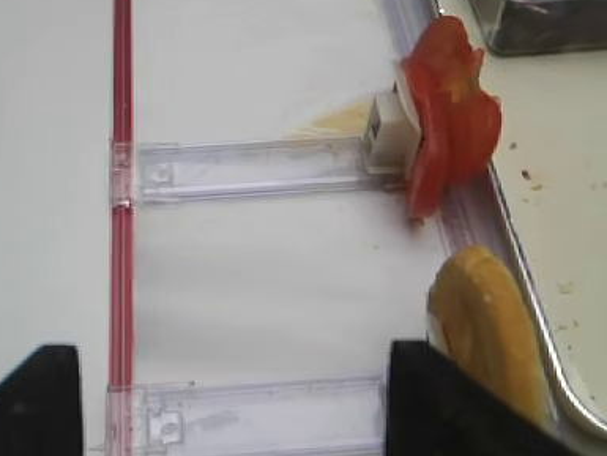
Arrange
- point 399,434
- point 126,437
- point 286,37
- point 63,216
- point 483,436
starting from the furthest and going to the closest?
point 286,37
point 63,216
point 126,437
point 399,434
point 483,436

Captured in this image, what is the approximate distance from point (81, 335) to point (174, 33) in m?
0.15

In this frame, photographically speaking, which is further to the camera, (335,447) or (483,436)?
(335,447)

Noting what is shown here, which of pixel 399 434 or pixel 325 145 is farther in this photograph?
pixel 325 145

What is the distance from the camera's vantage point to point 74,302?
28.2 centimetres

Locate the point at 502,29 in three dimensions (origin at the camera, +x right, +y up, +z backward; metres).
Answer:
(0.089, 0.090, -0.359)

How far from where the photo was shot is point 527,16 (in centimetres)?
35.5

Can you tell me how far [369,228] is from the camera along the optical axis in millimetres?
314

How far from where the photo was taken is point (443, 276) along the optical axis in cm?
25.7

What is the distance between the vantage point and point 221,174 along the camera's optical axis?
31.8cm

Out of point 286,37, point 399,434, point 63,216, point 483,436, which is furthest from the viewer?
point 286,37

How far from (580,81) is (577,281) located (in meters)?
0.11

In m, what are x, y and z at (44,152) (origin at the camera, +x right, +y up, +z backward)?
(-0.108, 0.032, -0.314)

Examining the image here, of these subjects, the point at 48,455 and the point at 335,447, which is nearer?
the point at 48,455

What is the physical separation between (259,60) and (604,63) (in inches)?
6.28

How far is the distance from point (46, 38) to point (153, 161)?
8.7cm

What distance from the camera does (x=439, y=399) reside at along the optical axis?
9.9 cm

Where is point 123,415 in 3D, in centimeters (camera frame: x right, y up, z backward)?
(-6.2, -6.5, -26.4)

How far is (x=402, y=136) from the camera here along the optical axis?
0.31 meters

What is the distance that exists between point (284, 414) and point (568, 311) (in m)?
0.12

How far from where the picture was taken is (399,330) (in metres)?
0.29

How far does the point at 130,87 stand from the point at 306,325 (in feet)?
0.44

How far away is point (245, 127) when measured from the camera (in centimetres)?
33.1
